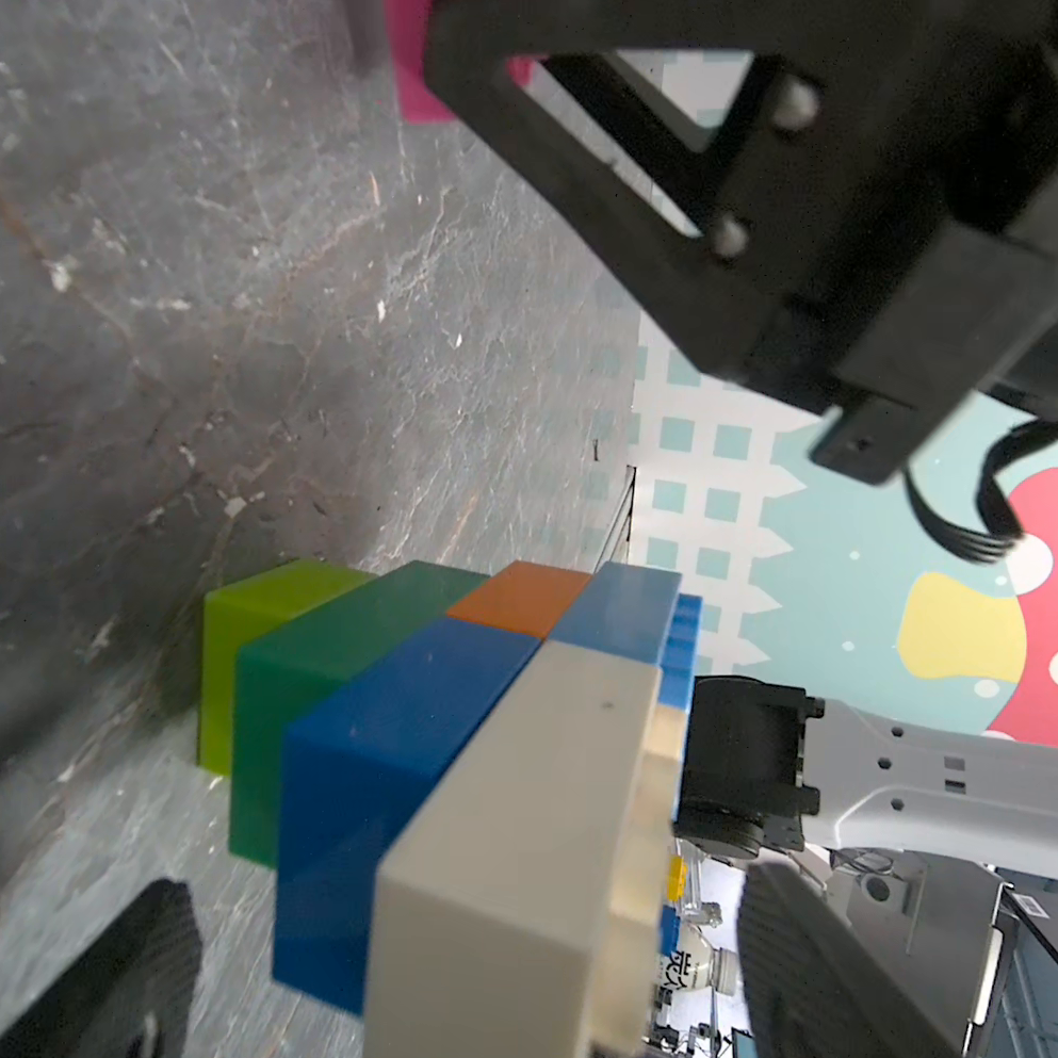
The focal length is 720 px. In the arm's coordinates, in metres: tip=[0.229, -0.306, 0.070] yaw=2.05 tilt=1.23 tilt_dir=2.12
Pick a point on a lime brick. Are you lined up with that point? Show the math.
Lime brick: at (261, 603)
Spot straight below the gripper: (119, 807)
Offset right in the image ≈ 0.028 m
Offset up in the image ≈ 0.020 m
Image right, in the arm's axes = (cos(yaw), sin(yaw)) = (cos(2.05), sin(2.05)) = (-0.461, 0.887)
Image up, in the arm's axes = (-sin(yaw), cos(yaw)) = (-0.887, -0.461)
Move = offset right · image right + offset up · image up = 0.028 · (-0.461, 0.887) + 0.020 · (-0.887, -0.461) = (-0.031, 0.016) m
Target = tip + move = (0.229, -0.306) + (-0.031, 0.016) = (0.198, -0.290) m
Distance to move = √((-0.031)² + 0.016²) = 0.035 m
Lined up (within 0.02 m)? 0.035 ≥ 0.02, so no
